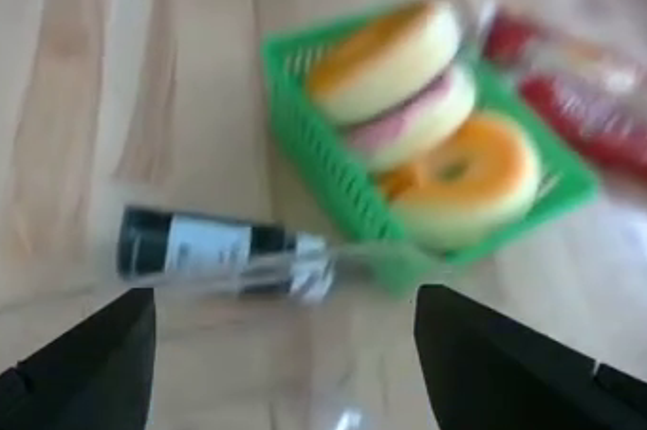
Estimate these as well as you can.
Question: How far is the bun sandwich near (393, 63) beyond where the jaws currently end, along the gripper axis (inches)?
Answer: 8.0 inches.

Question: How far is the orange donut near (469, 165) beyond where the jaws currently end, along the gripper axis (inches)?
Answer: 7.9 inches.

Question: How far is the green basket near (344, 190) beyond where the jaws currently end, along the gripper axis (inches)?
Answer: 7.8 inches.

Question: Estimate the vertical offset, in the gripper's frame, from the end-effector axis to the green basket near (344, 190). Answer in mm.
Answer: Down 42 millimetres.

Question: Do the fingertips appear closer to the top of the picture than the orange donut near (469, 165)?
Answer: No.

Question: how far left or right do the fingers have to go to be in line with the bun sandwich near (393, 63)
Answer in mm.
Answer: Right 61 millimetres.

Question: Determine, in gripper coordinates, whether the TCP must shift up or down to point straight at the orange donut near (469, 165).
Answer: Down.

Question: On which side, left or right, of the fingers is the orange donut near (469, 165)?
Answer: Right.

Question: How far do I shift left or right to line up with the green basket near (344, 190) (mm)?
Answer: Right 40 millimetres.

